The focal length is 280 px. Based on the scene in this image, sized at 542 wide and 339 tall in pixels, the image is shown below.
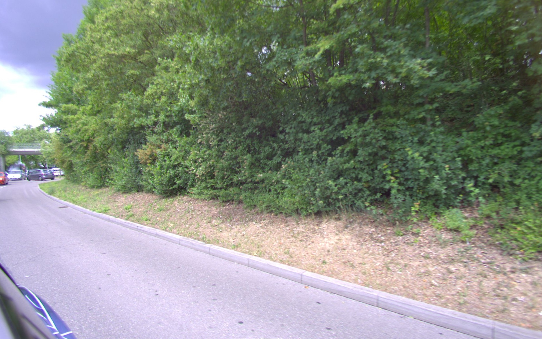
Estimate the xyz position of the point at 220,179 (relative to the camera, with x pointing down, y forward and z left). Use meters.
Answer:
(0.29, 7.83, 1.28)

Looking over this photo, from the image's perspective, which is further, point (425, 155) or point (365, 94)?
point (365, 94)

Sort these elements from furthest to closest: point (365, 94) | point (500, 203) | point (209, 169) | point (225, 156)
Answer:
point (209, 169), point (225, 156), point (365, 94), point (500, 203)

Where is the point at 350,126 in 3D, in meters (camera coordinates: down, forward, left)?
(-0.70, 4.82, -1.43)

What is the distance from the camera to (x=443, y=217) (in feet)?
13.3

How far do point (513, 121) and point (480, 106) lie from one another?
779mm

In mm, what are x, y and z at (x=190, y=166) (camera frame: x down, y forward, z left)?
(-54, 8456, 2298)

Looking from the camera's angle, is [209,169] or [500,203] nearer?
[500,203]

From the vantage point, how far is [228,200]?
7.52 meters

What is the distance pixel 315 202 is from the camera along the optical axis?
5.29 meters

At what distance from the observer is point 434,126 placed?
4.11 metres

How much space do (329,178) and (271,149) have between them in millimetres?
1770

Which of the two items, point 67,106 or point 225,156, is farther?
point 67,106

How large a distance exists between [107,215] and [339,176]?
7428mm

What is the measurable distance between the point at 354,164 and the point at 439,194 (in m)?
1.33

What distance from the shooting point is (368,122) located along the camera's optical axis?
4.62 m

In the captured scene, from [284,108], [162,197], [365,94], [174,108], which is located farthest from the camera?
[162,197]

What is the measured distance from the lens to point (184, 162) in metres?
8.62

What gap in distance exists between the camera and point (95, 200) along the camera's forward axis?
39.3 feet

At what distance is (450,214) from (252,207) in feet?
13.0

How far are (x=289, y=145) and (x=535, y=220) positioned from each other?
3.74 meters

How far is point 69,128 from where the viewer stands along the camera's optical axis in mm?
16023

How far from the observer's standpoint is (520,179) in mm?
3815
